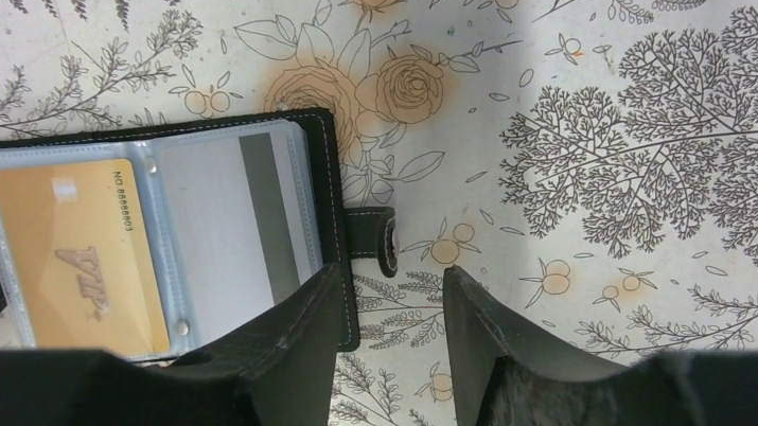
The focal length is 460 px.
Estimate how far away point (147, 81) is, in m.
0.187
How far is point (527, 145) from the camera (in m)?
0.180
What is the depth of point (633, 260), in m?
0.185
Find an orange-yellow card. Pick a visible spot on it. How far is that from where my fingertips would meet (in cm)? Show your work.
Where the fingertips would meet: pixel (392, 276), depth ≈ 14.9 cm
Orange-yellow card: pixel (67, 203), depth ≈ 18.4 cm
Forward = object depth - fingertip depth = 18.4 - 14.9 = 3.5 cm
Right of the fingertips ≈ -13.2 cm
Down from the fingertips ≈ -2.5 cm
Distance = √(forward² + right² + down²) = √(3.5² + (-13.2)² + (-2.5)²) = 13.9 cm
